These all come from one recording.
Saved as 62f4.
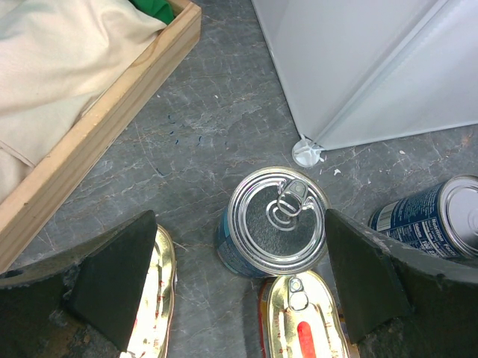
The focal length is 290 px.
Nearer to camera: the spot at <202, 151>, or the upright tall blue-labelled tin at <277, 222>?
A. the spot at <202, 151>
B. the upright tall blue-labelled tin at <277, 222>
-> B. the upright tall blue-labelled tin at <277, 222>
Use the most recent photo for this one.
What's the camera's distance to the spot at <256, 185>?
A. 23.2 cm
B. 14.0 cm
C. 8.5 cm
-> A. 23.2 cm
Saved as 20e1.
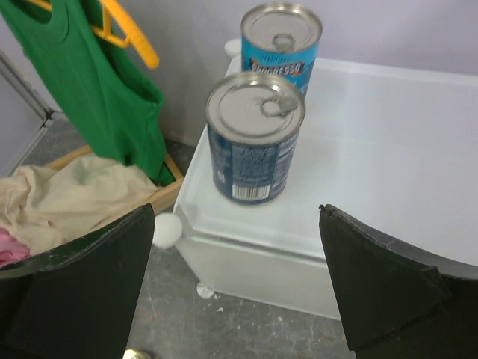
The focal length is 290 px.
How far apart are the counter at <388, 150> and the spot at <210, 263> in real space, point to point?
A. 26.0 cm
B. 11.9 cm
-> A. 26.0 cm
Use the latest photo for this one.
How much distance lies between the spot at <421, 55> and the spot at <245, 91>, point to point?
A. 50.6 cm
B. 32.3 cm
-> B. 32.3 cm
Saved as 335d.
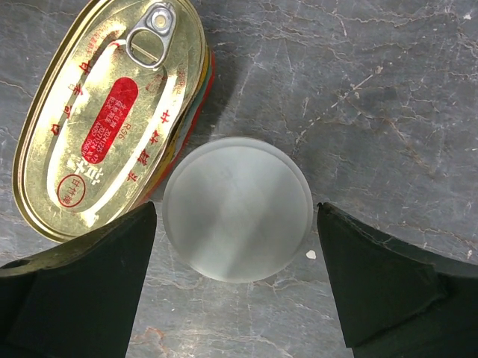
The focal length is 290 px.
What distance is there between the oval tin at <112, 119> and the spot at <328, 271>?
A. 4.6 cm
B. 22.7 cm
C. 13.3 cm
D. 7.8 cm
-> C. 13.3 cm
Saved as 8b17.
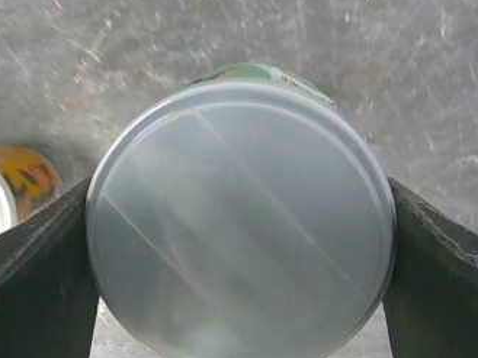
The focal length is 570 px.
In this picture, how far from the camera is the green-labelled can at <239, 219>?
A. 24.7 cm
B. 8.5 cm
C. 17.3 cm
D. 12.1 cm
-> D. 12.1 cm
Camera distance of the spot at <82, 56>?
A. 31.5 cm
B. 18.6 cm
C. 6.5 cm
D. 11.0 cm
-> A. 31.5 cm
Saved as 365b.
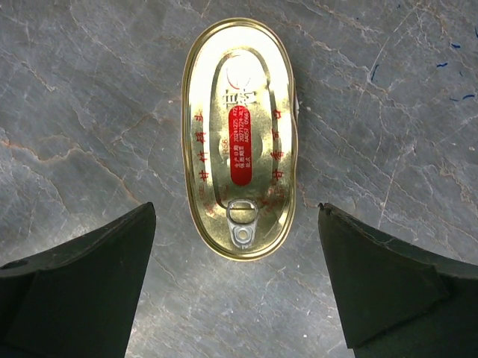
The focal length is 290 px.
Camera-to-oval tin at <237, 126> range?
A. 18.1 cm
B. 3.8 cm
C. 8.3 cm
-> A. 18.1 cm
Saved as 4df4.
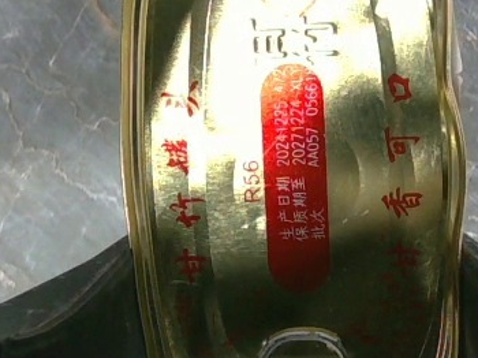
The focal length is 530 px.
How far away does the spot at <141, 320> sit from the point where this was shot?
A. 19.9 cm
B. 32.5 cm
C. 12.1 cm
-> C. 12.1 cm
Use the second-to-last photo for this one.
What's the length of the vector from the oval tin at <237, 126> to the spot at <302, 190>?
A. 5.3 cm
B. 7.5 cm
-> B. 7.5 cm
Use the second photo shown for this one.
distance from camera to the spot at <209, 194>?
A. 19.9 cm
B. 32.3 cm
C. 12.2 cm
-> B. 32.3 cm
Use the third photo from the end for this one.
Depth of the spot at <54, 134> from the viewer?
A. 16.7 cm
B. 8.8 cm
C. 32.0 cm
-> C. 32.0 cm
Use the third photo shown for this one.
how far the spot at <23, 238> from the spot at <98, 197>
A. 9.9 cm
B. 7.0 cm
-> A. 9.9 cm
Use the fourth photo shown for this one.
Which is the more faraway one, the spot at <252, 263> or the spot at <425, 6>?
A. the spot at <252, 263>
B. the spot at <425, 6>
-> B. the spot at <425, 6>
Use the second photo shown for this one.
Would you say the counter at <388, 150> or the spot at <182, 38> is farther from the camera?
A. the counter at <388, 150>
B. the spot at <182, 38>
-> B. the spot at <182, 38>
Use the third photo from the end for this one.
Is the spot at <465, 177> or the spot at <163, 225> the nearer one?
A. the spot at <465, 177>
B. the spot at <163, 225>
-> B. the spot at <163, 225>
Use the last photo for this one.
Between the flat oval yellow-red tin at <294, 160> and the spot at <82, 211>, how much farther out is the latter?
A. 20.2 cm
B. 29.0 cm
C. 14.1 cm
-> C. 14.1 cm
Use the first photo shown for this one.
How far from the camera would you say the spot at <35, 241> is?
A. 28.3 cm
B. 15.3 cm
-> A. 28.3 cm
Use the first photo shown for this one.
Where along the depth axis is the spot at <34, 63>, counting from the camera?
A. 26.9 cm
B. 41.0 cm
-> A. 26.9 cm
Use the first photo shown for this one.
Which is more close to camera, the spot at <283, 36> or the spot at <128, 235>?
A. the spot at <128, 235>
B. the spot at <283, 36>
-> A. the spot at <128, 235>
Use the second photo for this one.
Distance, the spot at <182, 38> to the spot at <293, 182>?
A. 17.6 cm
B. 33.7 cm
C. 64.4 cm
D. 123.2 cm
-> B. 33.7 cm
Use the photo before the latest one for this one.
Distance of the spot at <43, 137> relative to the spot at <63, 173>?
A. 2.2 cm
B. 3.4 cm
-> B. 3.4 cm
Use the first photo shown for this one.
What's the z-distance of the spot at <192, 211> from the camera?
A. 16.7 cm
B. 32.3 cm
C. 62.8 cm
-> B. 32.3 cm
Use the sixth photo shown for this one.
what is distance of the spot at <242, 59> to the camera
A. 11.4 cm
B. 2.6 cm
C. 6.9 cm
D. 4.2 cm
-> A. 11.4 cm
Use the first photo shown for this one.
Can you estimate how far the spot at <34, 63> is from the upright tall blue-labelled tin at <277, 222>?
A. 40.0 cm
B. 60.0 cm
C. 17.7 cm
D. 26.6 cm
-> D. 26.6 cm
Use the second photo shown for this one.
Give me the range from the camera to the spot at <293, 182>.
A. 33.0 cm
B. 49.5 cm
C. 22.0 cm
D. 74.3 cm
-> A. 33.0 cm
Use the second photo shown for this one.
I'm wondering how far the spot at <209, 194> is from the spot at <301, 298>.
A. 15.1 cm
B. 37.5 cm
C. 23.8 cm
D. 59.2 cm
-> C. 23.8 cm
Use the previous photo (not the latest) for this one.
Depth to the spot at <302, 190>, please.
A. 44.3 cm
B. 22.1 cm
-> B. 22.1 cm
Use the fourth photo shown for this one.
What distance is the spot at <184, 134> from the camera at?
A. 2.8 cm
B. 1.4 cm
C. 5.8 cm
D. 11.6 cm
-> D. 11.6 cm
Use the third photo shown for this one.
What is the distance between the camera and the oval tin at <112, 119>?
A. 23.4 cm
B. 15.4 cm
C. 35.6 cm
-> B. 15.4 cm
